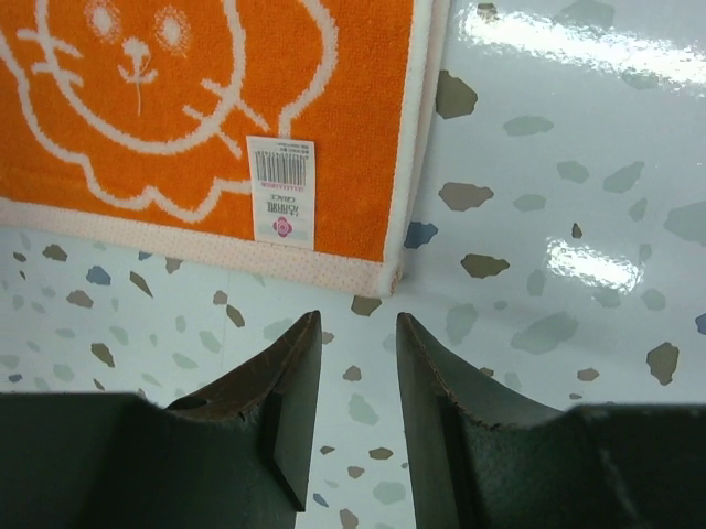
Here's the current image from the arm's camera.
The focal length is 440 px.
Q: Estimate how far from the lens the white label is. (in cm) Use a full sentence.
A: The photo places the white label at a depth of 19.0 cm.
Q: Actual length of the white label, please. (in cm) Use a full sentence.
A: From one end to the other, the white label is roughly 4.7 cm.
